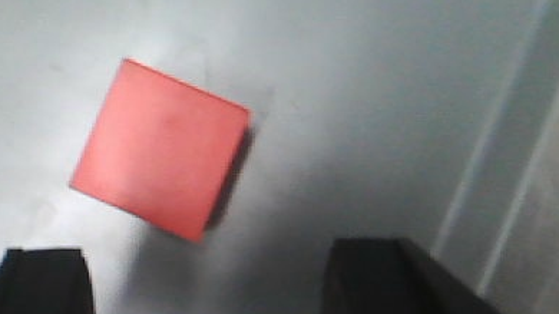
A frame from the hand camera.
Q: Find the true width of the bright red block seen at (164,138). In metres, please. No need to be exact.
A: 0.03 metres
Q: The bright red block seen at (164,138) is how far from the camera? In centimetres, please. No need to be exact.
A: 17 centimetres
